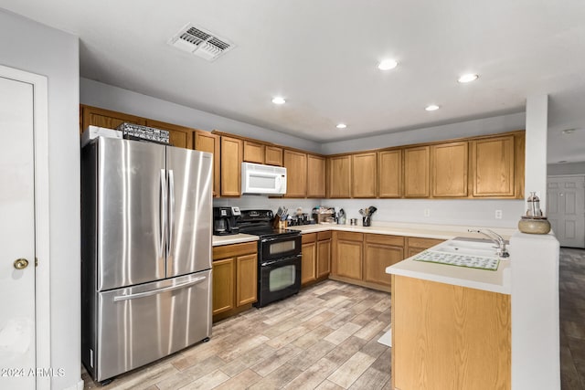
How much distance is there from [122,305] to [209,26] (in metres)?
2.12

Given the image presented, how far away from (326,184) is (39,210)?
4.16 metres

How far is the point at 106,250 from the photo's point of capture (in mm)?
2029

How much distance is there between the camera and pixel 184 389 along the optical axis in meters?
1.96

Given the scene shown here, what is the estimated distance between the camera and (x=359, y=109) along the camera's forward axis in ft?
11.3

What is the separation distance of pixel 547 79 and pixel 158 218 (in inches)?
145

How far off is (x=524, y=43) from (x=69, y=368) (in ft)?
12.9

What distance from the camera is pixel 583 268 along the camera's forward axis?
221 inches

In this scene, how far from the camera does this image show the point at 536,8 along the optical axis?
5.18 ft

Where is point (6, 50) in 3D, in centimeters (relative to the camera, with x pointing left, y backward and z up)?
(177, -169, 89)

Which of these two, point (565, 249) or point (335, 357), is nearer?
point (335, 357)

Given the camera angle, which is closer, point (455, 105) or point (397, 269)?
point (397, 269)

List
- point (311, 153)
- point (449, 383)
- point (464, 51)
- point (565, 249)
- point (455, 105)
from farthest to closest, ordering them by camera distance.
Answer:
1. point (565, 249)
2. point (311, 153)
3. point (455, 105)
4. point (464, 51)
5. point (449, 383)

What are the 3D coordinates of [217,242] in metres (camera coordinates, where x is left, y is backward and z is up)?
(0.81, -2.92, -0.51)

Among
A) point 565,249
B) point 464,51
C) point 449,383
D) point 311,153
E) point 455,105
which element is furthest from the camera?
point 565,249

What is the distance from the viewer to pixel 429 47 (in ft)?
6.63

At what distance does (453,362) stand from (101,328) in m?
2.42

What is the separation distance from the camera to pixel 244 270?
10.6 ft

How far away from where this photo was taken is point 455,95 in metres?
2.95

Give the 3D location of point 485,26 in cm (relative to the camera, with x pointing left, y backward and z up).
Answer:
(-124, -175, 108)

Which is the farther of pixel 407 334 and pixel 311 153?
pixel 311 153

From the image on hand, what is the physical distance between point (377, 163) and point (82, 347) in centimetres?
431

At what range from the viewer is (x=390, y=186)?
14.6 ft
